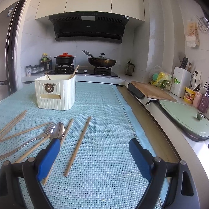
Say whether the cutting board at pixel (152,91) sits closer to the lens than the wok at pixel (101,62) does. Answer: Yes.
What's the range from the camera to the spot at (173,73)? Answer: 0.731 m.
distance from camera to the black pot at pixel (64,60)? Answer: 0.928 m.
Estimate the camera's range to the spoon at pixel (57,130). Answer: 0.240 m.
